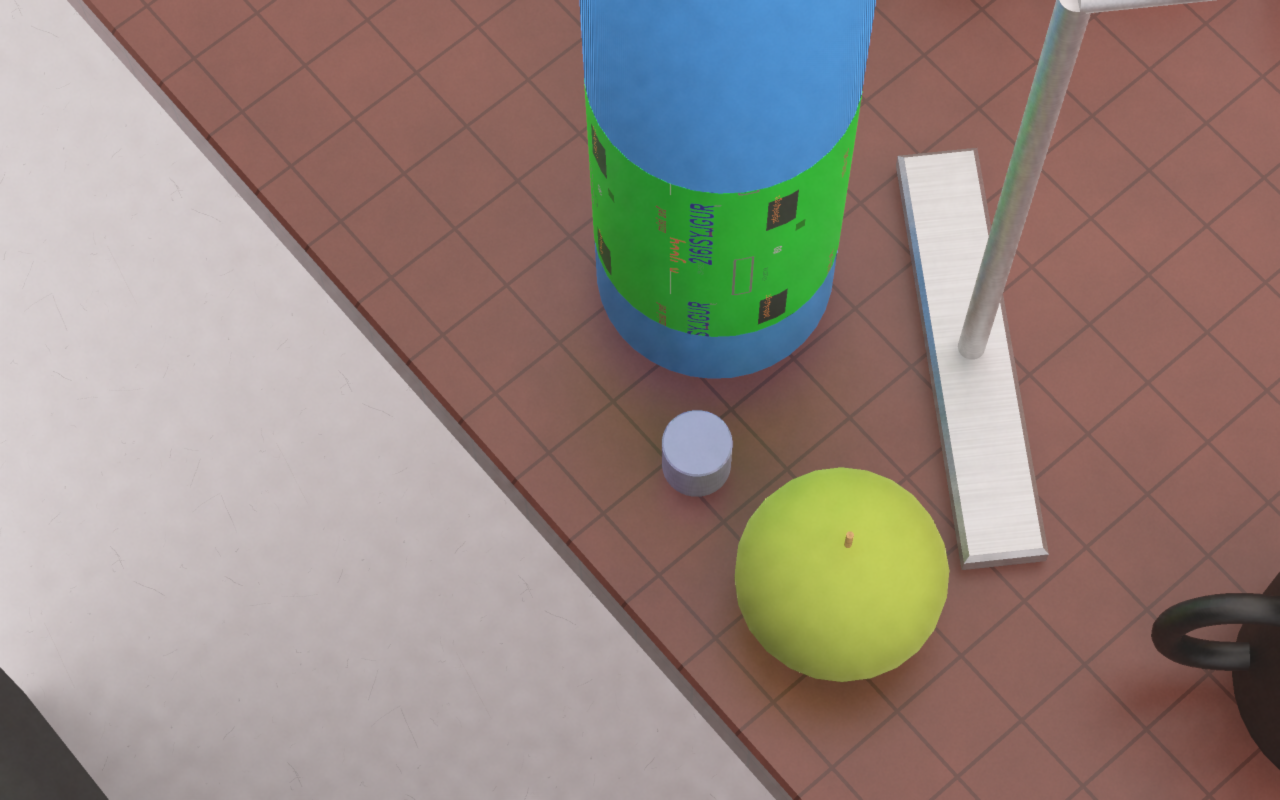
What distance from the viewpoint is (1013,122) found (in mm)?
953

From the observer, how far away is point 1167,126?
37.46 inches

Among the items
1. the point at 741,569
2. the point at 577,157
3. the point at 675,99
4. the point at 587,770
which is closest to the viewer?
the point at 675,99

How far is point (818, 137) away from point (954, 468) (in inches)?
6.99

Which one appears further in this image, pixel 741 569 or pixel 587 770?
pixel 587 770

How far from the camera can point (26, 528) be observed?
68.59 inches

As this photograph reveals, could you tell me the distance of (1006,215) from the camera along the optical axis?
0.794 m

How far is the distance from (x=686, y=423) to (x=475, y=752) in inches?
33.01

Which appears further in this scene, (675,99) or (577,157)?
(577,157)

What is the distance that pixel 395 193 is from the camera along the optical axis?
0.944 meters

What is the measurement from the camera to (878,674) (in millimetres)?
845

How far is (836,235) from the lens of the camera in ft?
2.832

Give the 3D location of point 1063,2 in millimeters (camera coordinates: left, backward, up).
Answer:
(-114, -674, 107)

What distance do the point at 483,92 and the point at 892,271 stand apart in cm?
17.1

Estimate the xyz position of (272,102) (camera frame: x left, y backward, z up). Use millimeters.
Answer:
(140, -959, 114)

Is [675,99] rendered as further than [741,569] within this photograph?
No

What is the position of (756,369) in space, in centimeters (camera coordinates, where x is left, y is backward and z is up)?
(-4.2, -91.5, 1.1)

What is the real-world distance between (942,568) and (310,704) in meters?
0.927

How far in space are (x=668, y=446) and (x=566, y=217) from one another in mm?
109

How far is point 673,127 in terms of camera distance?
29.02 inches

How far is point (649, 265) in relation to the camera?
0.839m

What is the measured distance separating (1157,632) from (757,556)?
13.3 cm

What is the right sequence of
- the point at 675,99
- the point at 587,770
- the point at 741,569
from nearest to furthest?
the point at 675,99 < the point at 741,569 < the point at 587,770
